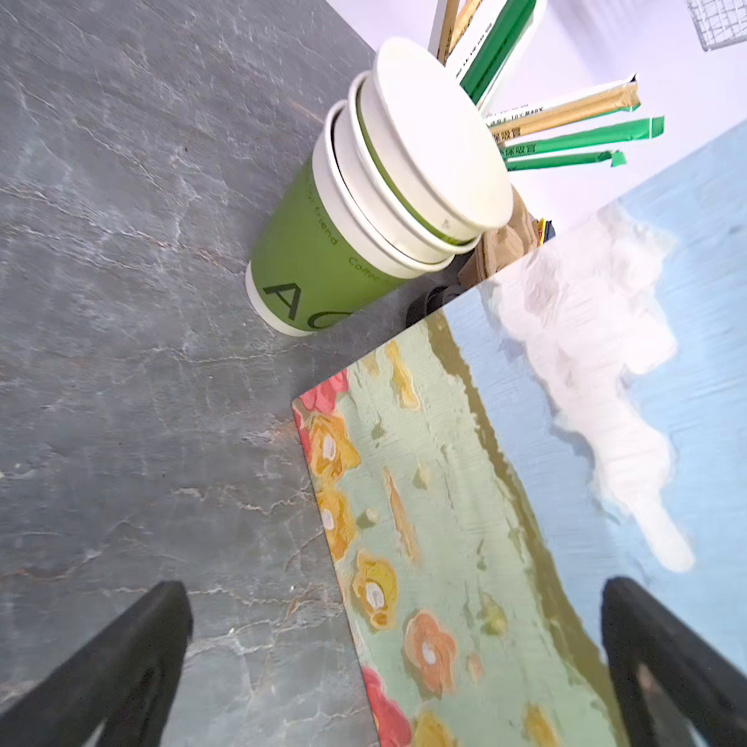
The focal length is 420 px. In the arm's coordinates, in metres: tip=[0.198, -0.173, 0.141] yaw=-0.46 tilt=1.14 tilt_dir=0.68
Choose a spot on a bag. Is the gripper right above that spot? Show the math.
Bag: pixel (687, 453)
Spot straight below the gripper: (169, 615)
Offset right in the picture ≈ 0.069 m
Offset up in the picture ≈ 0.036 m
Picture right, in the arm's axes = (cos(yaw), sin(yaw)) = (cos(-0.46), sin(-0.46)) = (0.896, -0.444)
Picture up, in the arm's axes = (-sin(yaw), cos(yaw)) = (0.444, 0.896)
Move = offset right × picture right + offset up × picture up = 0.069 × (0.896, -0.444) + 0.036 × (0.444, 0.896) = (0.078, 0.002) m
Goal = tip + move = (0.198, -0.173) + (0.078, 0.002) = (0.276, -0.171) m
Distance to move = √(0.078² + 0.002²) = 0.078 m
Lined up (within 0.02 m)? 0.078 ≥ 0.02, so no
